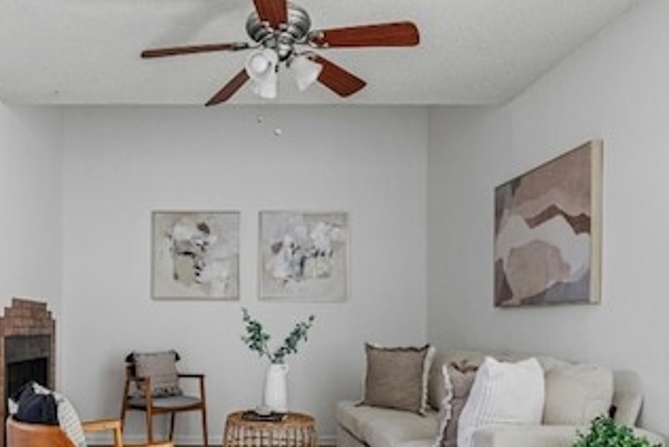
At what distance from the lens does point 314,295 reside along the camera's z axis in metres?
5.74

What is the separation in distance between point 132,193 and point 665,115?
4017 millimetres

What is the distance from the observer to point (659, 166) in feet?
9.88

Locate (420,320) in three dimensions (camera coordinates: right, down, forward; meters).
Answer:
(0.71, 0.85, 5.90)

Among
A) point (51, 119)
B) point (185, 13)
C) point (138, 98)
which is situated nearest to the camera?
point (185, 13)

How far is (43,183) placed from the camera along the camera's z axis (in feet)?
16.3

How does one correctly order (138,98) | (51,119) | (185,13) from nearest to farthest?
(185,13)
(138,98)
(51,119)

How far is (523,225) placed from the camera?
4134mm

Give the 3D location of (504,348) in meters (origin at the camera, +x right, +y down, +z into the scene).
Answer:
(1.05, 0.80, 4.39)

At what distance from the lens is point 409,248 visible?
5950 mm

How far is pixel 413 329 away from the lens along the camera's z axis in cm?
587

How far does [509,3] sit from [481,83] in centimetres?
103

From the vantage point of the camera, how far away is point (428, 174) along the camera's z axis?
601 cm

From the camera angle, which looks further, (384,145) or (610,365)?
(384,145)

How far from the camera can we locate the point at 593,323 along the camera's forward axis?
341 cm

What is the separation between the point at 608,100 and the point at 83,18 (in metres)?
2.41

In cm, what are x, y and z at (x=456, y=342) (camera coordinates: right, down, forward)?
(89, 90, 518)

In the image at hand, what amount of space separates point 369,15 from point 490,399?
1.75 m

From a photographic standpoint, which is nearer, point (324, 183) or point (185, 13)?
point (185, 13)

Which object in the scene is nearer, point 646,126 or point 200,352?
point 646,126

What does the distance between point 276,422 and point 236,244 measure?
2.31m

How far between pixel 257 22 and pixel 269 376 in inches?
79.1

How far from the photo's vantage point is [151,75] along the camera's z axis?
3712 mm
